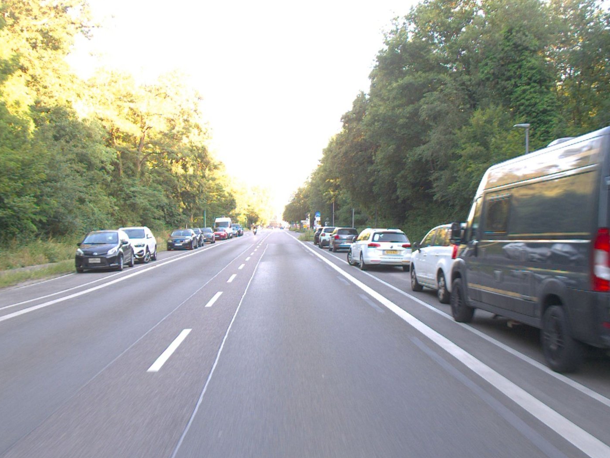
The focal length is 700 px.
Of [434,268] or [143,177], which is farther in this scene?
[143,177]

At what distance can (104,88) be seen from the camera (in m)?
66.6

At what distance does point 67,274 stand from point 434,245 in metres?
16.0

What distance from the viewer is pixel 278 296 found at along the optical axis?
15.4 metres

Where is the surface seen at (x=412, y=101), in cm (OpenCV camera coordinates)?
(732, -831, 4817)

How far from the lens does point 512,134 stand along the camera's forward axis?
107 ft

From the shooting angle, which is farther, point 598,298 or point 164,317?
point 164,317

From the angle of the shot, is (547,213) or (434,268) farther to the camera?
(434,268)

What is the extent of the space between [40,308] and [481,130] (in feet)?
80.9

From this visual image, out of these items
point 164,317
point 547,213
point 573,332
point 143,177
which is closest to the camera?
point 573,332

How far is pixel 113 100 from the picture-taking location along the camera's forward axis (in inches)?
2551

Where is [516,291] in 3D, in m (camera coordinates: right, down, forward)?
(2.77, 0.78, 9.25)

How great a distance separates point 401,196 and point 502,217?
42472 mm

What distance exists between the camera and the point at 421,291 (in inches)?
684

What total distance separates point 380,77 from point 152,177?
35.9 m

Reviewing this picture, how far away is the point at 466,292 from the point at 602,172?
14.9ft

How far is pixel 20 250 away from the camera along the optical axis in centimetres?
3363

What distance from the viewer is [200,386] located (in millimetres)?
6798

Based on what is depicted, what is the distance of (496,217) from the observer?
10.5 m

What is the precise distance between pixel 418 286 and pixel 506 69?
2258cm

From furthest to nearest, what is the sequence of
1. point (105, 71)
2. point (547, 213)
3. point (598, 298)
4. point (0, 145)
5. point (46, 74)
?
point (105, 71)
point (46, 74)
point (0, 145)
point (547, 213)
point (598, 298)

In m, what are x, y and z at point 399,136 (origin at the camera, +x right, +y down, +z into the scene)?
(5.99, -5.56, 44.46)

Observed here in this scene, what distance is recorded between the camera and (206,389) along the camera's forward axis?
6.78 meters
